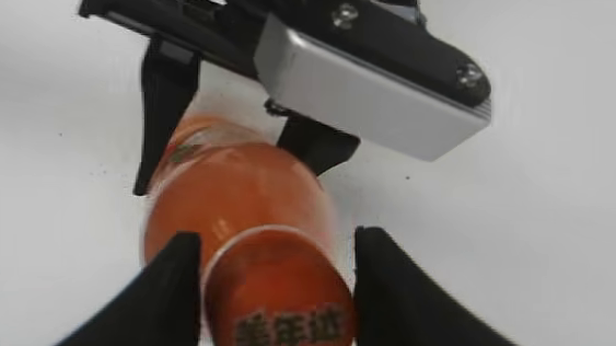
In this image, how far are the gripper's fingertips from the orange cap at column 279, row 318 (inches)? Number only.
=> 0.7
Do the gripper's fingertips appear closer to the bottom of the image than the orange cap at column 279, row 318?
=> no
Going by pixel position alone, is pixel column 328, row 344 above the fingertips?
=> no
